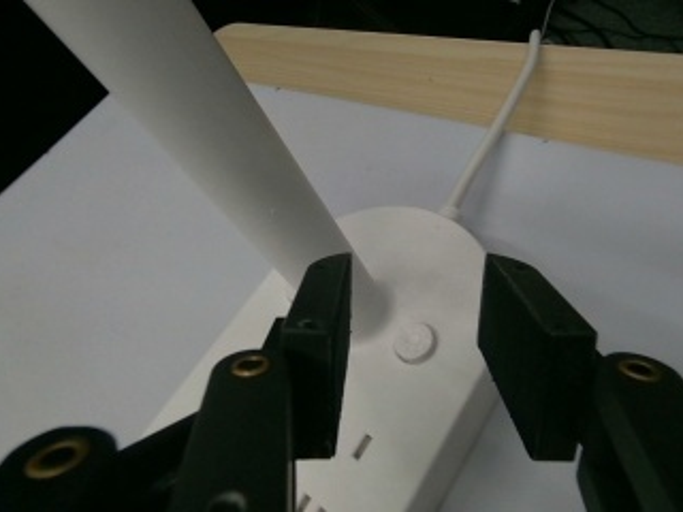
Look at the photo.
Jaw opening for the round button at pixel x=413, y=344?
1.3 centimeters
Depth to the round button at pixel x=413, y=344, please.
15.0 centimeters
